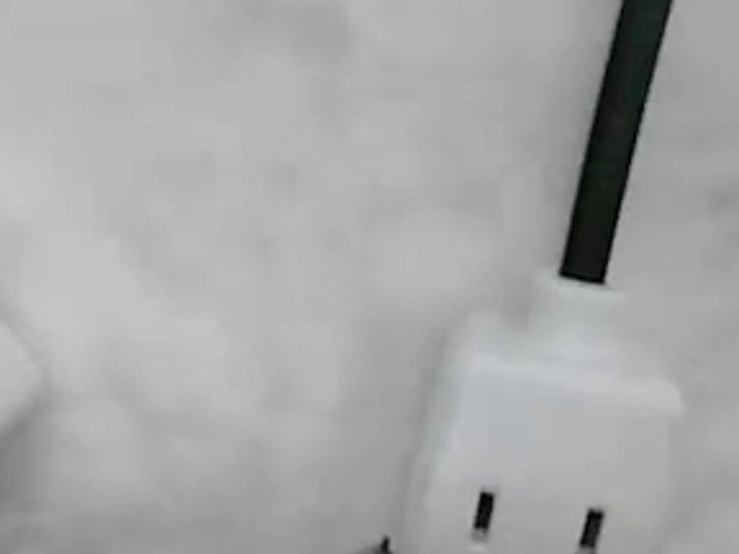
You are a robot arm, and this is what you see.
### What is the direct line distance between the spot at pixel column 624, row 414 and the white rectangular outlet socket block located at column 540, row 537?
Somewhere around 1.6 centimeters.

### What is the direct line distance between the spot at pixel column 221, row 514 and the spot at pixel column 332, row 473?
Somewhere around 1.5 centimeters.

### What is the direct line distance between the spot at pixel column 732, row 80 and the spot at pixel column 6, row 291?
Somewhere around 8.3 centimeters.

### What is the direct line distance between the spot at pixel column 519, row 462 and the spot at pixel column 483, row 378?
Somewhere around 1.0 centimeters.

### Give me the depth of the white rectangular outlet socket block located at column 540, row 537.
The white rectangular outlet socket block located at column 540, row 537 sits about 12.0 centimeters away.

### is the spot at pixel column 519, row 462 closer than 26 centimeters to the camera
Yes

